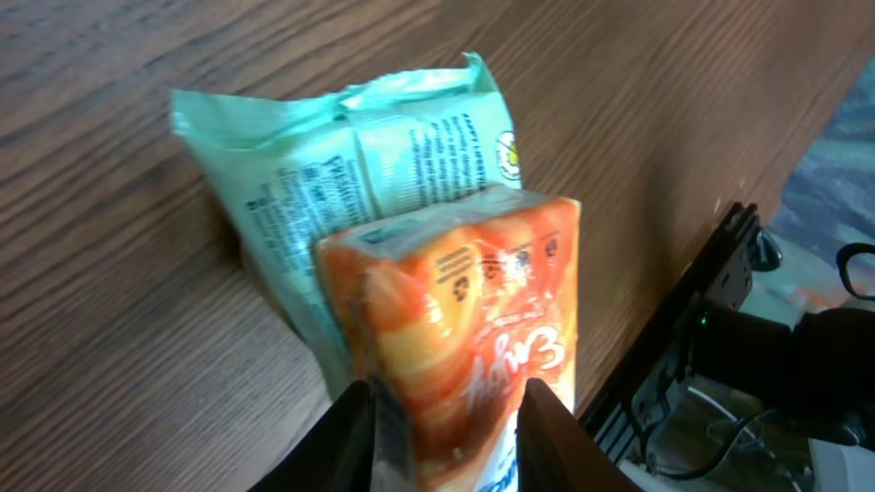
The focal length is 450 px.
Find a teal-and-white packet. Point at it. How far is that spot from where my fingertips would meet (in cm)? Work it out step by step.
Where the fingertips would meet: pixel (434, 404), depth ≈ 9.5 cm
Teal-and-white packet: pixel (326, 163), depth ≈ 9.4 cm
Forward = object depth - fingertip depth = 9.4 - 9.5 = -0.1 cm
Right of the fingertips ≈ -2.3 cm
Down from the fingertips ≈ -5.2 cm
Distance = √(forward² + right² + down²) = √((-0.1)² + (-2.3)² + (-5.2)²) = 5.7 cm
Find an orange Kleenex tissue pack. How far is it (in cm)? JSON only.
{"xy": [447, 278], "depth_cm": 8.0}
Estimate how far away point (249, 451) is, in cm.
20.8
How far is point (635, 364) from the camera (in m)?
0.37
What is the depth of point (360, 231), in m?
0.09
